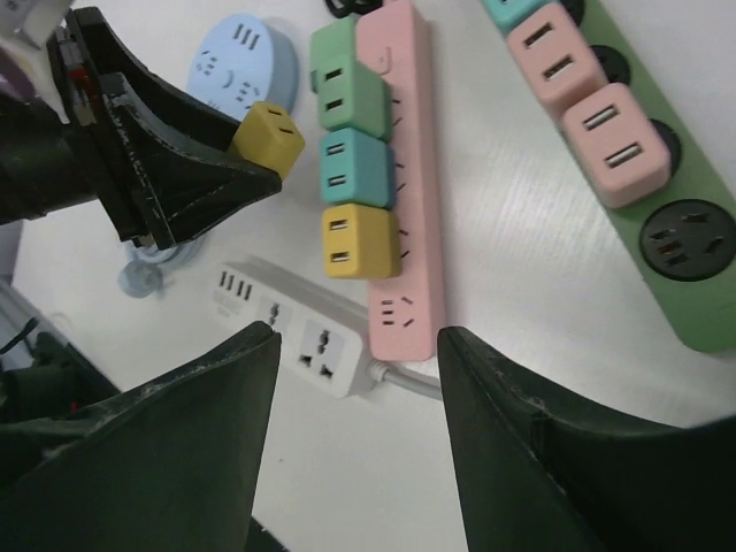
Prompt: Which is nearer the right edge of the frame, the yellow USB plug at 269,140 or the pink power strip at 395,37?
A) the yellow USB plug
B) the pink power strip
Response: B)

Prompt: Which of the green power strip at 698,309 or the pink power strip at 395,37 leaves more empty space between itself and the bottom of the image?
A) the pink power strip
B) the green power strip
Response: A)

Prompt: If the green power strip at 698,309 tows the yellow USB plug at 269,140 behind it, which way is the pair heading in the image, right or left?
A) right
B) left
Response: A)

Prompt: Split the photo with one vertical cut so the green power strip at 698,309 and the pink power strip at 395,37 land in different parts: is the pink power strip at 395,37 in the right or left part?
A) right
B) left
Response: B)

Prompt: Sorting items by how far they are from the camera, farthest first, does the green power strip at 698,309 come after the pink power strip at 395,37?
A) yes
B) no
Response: A)

